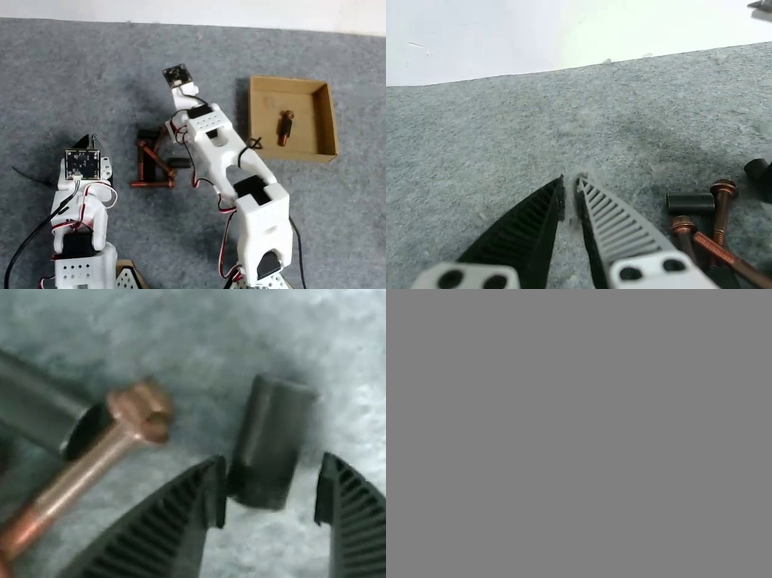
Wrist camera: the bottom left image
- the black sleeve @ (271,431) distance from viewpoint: 4.6 inches.
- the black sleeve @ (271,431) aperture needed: 0.7 inches.
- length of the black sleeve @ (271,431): 1.4 inches.
